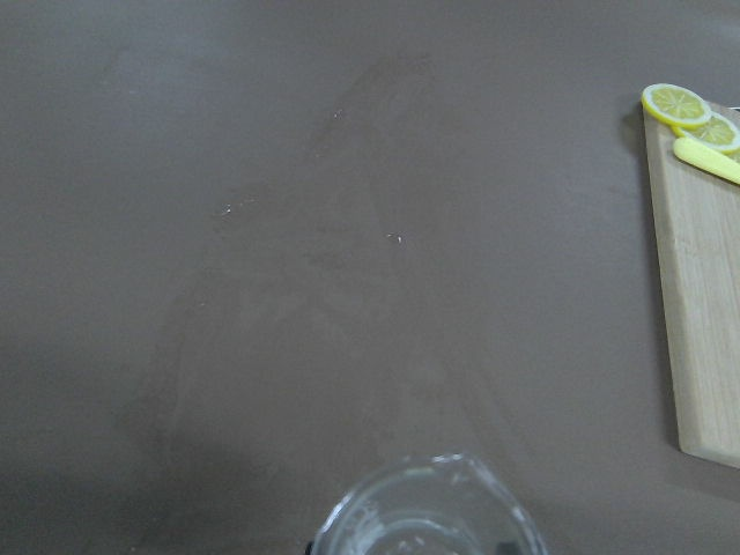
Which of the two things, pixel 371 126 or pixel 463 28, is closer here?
pixel 371 126

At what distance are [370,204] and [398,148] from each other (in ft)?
0.197

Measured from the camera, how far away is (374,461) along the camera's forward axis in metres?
0.271

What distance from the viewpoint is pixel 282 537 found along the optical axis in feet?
0.805

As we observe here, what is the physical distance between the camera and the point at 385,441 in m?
0.277

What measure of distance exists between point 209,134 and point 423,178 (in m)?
0.153

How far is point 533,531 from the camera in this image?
265 millimetres

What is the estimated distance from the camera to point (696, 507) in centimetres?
28.7

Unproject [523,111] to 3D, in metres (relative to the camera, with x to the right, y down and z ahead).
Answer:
(0.127, -0.137, 0.446)

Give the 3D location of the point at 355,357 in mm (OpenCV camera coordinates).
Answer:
(-9, 46, 300)

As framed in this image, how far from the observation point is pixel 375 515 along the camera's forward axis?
24.0 cm

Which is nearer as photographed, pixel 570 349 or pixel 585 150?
pixel 570 349

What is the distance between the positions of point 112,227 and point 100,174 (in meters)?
0.044

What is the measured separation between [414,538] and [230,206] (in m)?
0.223

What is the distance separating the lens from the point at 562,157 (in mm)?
423

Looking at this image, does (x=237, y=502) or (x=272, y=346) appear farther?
(x=272, y=346)

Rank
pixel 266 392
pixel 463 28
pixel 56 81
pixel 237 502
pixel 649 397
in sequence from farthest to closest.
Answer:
pixel 463 28, pixel 56 81, pixel 649 397, pixel 266 392, pixel 237 502

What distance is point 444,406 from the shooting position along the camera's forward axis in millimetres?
293

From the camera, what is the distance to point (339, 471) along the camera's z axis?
0.265m

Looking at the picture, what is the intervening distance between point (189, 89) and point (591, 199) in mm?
310

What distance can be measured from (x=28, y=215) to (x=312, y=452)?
0.216m

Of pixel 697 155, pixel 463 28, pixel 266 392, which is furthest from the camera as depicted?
pixel 463 28

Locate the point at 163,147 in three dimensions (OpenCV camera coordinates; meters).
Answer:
(-0.139, -0.086, 0.358)
